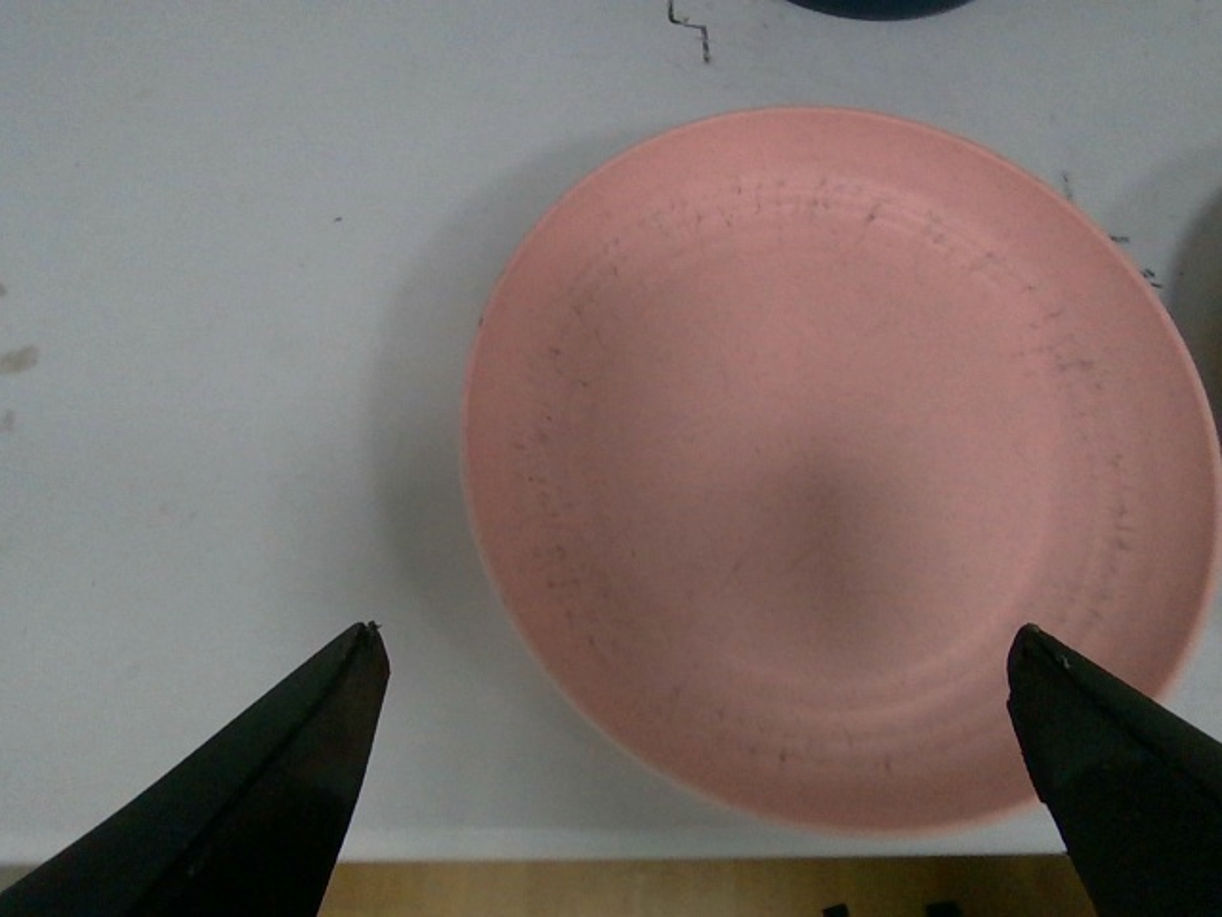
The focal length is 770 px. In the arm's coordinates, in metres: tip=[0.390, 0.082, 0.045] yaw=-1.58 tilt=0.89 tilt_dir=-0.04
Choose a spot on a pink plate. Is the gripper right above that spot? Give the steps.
Pink plate: at (829, 405)
Going straight down, the gripper lands at: (621, 697)
Gap right in the picture ≈ 0.068 m
Gap up in the picture ≈ 0.095 m
Picture right, in the arm's axes = (cos(yaw), sin(yaw)) = (cos(-1.58), sin(-1.58)) = (-0.009, -1.000)
Picture up, in the arm's axes = (-sin(yaw), cos(yaw)) = (1.000, -0.009)
Move = gap right × picture right + gap up × picture up = 0.068 × (-0.009, -1.000) + 0.095 × (1.000, -0.009) = (0.094, -0.069) m
New position = tip + move = (0.390, 0.082) + (0.094, -0.069) = (0.484, 0.013) m
Length of the move = √(0.094² + (-0.069)²) = 0.117 m
Lined up (within 0.02 m)? 0.117 ≥ 0.02, so no
